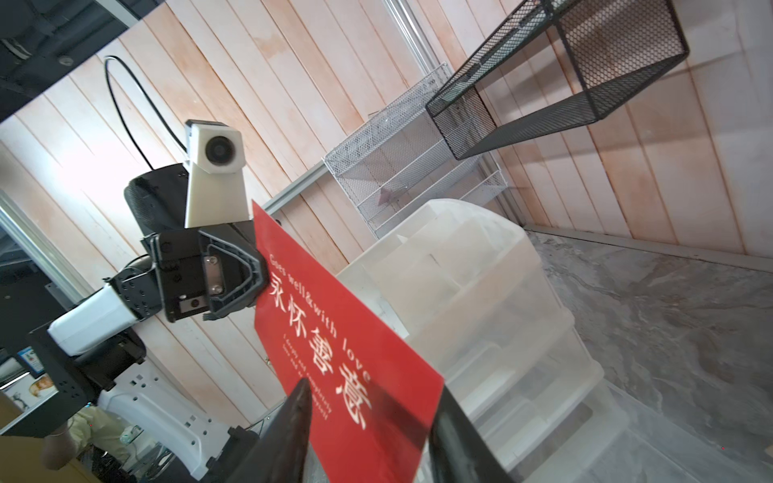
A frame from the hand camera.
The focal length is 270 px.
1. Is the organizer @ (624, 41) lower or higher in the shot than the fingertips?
higher
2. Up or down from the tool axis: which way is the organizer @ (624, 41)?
up
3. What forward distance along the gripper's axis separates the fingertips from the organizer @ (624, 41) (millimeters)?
~309 millimeters
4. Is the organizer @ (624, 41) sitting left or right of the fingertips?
right
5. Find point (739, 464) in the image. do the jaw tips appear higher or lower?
higher
